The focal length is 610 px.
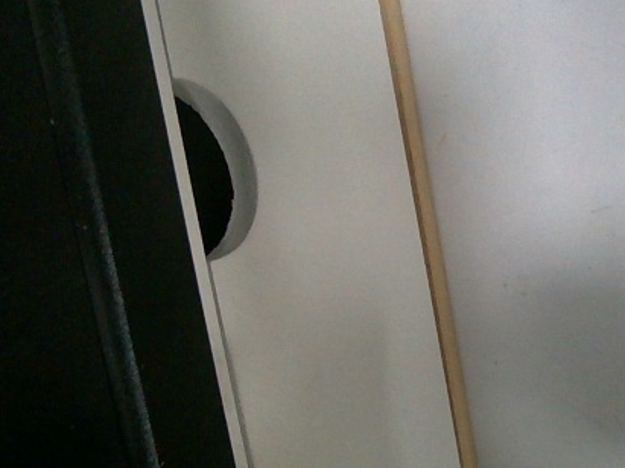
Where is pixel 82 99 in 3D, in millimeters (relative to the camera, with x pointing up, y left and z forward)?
(16, 28, 78)

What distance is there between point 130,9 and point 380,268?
12.0 cm

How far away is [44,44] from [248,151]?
2.81 inches

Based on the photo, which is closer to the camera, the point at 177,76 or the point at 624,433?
the point at 177,76

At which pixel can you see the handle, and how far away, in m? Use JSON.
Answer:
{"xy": [43, 284], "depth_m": 0.082}

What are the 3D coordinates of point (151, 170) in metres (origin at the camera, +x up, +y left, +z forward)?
(0.008, 0.021, 0.084)

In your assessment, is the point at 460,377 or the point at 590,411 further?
the point at 460,377

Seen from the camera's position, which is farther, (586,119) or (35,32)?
(586,119)

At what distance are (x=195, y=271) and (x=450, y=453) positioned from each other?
0.16 metres

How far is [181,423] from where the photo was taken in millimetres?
82

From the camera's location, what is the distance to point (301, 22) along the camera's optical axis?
0.17 metres

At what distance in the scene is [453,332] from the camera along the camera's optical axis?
0.741ft

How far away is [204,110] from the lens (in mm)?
138

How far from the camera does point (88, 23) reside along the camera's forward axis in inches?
3.16

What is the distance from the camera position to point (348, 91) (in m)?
0.19

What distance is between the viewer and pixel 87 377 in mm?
85

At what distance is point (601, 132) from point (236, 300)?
0.13 m

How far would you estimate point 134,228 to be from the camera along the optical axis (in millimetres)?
81
